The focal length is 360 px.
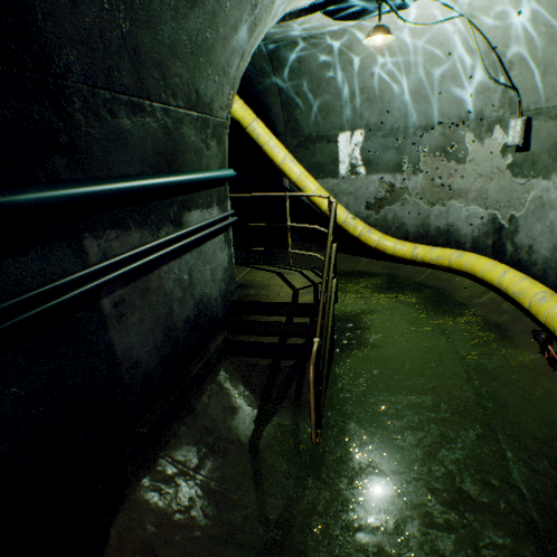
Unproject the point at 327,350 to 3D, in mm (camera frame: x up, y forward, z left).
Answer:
(-822, 3981, -553)

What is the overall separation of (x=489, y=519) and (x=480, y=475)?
1.42ft

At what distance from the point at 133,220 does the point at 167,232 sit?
495 mm

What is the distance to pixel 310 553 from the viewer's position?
100 inches

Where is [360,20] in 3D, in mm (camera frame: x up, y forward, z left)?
(4052, 5850, -1309)

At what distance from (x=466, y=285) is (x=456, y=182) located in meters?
2.07

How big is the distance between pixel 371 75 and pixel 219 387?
6633mm

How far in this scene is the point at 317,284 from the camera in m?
5.32

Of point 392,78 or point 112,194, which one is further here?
point 392,78

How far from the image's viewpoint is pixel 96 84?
239 centimetres

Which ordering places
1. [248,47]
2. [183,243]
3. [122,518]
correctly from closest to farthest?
[122,518] → [183,243] → [248,47]

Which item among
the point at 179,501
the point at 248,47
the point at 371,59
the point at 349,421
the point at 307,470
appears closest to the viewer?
the point at 179,501

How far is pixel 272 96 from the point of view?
8216 mm

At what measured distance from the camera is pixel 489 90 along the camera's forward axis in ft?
19.4

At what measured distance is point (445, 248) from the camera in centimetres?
738

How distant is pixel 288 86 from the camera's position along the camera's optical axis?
7.94 metres

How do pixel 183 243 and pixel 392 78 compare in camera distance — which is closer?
pixel 183 243

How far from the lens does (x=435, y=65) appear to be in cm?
639

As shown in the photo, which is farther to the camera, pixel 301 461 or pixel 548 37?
pixel 548 37

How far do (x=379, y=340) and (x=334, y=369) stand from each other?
1.28m

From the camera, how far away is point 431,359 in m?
4.95

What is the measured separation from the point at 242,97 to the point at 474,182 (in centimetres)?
735

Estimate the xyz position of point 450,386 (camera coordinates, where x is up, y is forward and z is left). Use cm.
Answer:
(-135, 434, -215)
